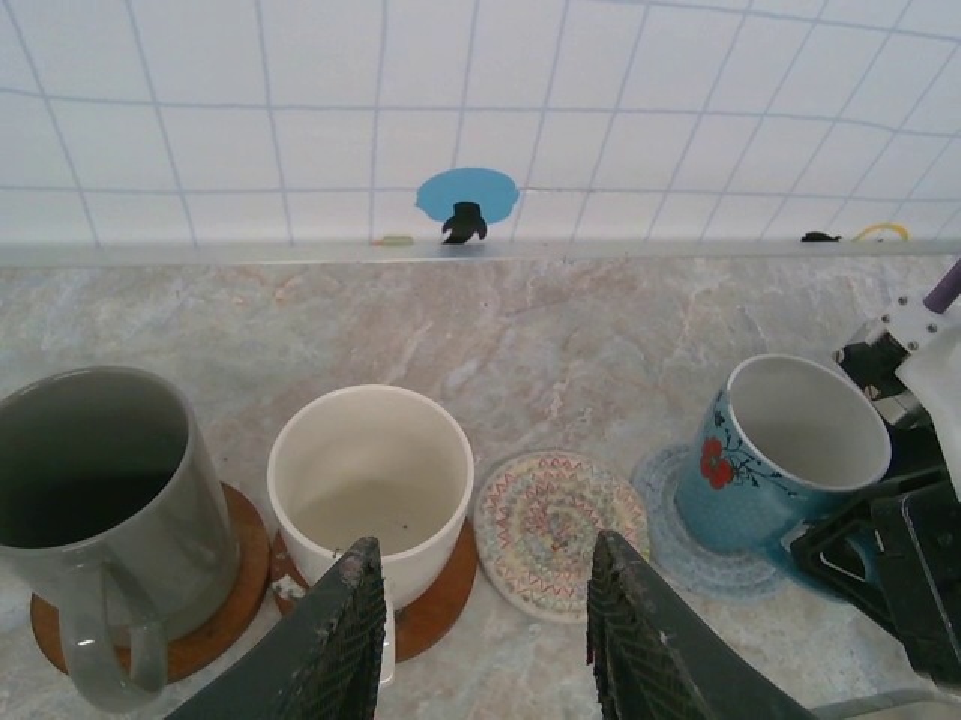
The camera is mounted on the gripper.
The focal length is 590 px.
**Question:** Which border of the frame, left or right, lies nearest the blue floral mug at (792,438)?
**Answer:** right

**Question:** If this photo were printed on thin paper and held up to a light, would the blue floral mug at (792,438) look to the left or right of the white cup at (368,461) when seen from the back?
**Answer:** left

